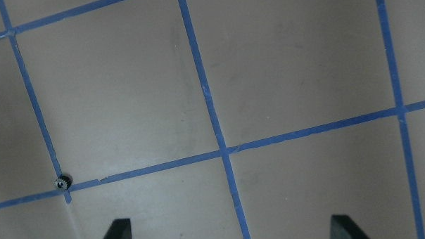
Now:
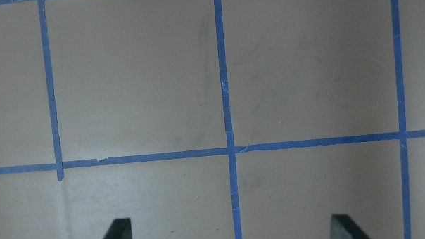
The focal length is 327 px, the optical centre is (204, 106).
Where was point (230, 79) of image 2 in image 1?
[210, 82]
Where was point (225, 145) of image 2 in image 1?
[217, 148]
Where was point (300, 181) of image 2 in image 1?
[298, 171]
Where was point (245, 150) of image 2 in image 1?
[238, 149]
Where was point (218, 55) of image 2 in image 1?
[193, 60]
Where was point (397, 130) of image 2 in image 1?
[393, 106]
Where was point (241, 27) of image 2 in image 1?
[212, 27]
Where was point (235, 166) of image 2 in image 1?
[230, 167]
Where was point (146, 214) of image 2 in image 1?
[153, 222]
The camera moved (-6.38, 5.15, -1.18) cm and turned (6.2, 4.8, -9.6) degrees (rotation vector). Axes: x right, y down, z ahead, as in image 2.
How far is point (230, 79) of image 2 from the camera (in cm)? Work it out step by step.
Same point in image 1: (210, 82)
Lens distortion: small
Corrected for the turn = (210, 82) rotated by (-6.2, -4.8, 9.6) degrees = (184, 116)
Disparity in x = 184 - 230 = -46 px
Pixels from centre = 184 - 204 = -20 px
Depth = (focal length * move right - pixels from centre * move ahead) / disparity = (327 * (-6.38) - (-20) * (-1.18)) / (-46) = (-2086.26 - 23.6) / (-46) = -2109.86 / (-46) = 45.9 cm
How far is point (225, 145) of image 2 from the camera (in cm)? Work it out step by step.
Same point in image 1: (217, 148)
Lens distortion: small
Corrected for the turn = (217, 148) rotated by (-6.2, -4.8, 9.6) degrees = (179, 184)
Disparity in x = 179 - 225 = -46 px
Pixels from centre = 179 - 204 = -25 px
Depth = (focal length * move right - pixels from centre * move ahead) / disparity = (327 * (-6.38) - (-25) * (-1.18)) / (-46) = (-2086.26 - 29.5) / (-46) = -2115.76 / (-46) = 46.0 cm
